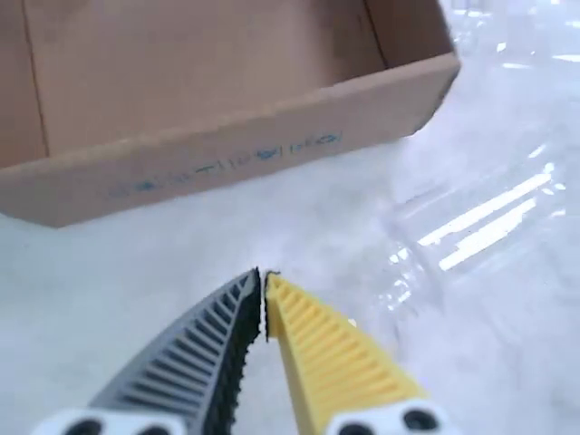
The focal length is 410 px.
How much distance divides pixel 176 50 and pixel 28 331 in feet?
0.54

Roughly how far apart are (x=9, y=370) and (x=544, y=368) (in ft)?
0.78

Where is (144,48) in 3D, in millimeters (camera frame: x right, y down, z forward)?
(-84, -96, 233)

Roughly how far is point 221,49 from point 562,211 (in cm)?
19.1

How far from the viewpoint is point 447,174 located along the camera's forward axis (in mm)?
196

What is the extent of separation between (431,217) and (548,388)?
85 mm

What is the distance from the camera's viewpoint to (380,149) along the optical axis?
203mm

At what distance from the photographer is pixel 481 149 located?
0.648 feet

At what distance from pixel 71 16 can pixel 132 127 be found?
83 mm

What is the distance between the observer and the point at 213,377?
88 millimetres

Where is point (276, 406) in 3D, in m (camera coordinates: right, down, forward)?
(-0.006, 0.079, 0.173)

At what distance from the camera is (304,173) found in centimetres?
20.0

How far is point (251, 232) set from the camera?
193 millimetres

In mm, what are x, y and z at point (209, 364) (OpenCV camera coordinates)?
(-19, 33, 93)

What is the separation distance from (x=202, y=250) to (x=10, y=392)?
110 millimetres

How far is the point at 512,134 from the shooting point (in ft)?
0.65

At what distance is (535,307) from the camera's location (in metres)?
0.18

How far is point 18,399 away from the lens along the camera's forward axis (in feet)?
0.62
